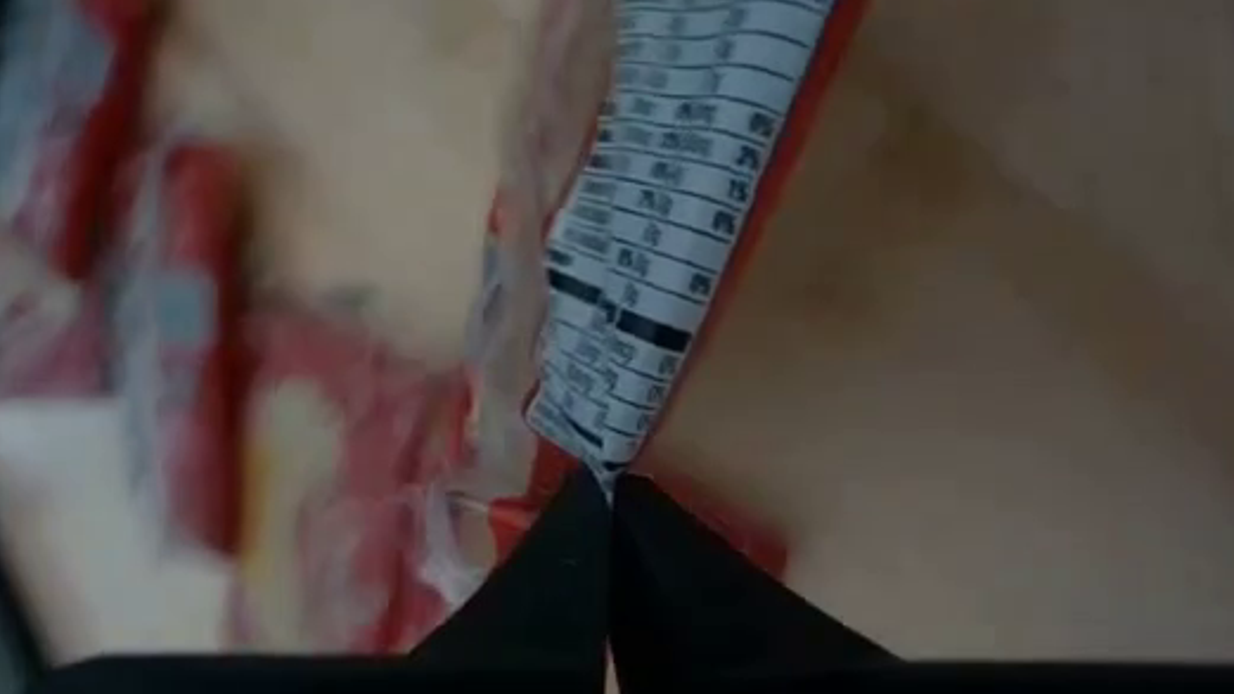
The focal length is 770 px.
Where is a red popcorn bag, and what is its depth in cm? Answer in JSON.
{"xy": [174, 320], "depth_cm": 28.7}
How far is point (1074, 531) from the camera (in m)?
0.129
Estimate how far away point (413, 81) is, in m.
0.201
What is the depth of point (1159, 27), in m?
0.113
